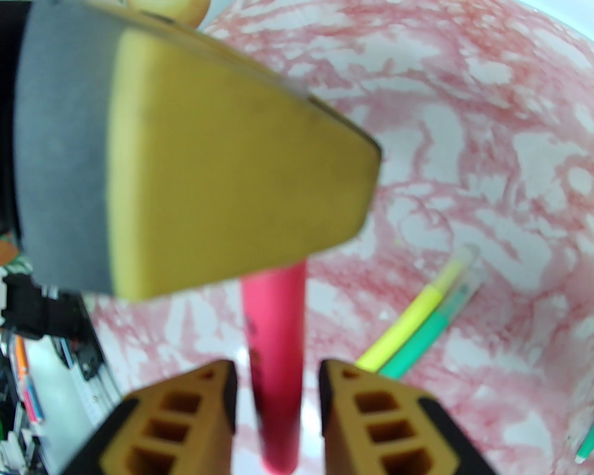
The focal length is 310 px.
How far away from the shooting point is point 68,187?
33 mm

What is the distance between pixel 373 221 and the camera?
0.761 ft

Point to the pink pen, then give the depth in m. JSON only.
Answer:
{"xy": [274, 324], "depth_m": 0.076}

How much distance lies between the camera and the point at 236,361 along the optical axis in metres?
0.25

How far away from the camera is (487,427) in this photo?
13.6 centimetres

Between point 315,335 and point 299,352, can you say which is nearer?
point 299,352

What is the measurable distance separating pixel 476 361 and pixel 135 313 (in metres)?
0.35

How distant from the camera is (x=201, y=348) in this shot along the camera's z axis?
27.0 cm

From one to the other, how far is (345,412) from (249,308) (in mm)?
36

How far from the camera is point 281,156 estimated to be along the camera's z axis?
0.04 meters

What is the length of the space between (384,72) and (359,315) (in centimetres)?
23.0

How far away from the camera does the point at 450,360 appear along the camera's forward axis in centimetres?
17.0

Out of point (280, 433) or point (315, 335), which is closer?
point (280, 433)

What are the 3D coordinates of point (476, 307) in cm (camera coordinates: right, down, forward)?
(13.7, 5.7, 17.4)

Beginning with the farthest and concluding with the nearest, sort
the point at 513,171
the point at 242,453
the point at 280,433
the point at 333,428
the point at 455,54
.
the point at 455,54 → the point at 242,453 → the point at 513,171 → the point at 280,433 → the point at 333,428

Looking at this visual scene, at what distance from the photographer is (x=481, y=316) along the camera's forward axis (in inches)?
6.67

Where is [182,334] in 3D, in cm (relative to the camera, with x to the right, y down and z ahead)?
(-9.5, 11.0, 28.6)

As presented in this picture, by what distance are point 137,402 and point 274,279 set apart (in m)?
0.05
